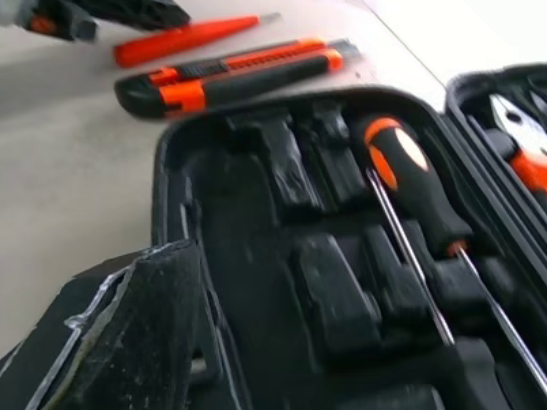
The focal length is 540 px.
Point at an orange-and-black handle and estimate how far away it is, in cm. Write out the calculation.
Pixel: (404, 168)
Edge pixels: (393, 196), (435, 170)
Size in pixels = sqrt((435 - 393)^2 + (196 - 170)^2) = 49 px
Real size: about 2.3 cm
Depth = focal length * real size / size in pixels = 540 * 2.3 / 49 = 25.3 cm
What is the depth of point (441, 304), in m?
0.20
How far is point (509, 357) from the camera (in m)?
0.20
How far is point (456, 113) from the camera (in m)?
0.27
